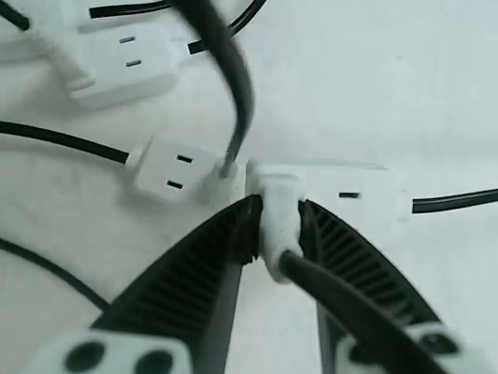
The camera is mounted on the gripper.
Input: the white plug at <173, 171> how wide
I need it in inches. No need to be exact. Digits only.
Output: 1
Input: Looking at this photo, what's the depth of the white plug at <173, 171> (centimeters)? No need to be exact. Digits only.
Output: 19
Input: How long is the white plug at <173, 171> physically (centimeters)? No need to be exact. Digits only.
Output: 5
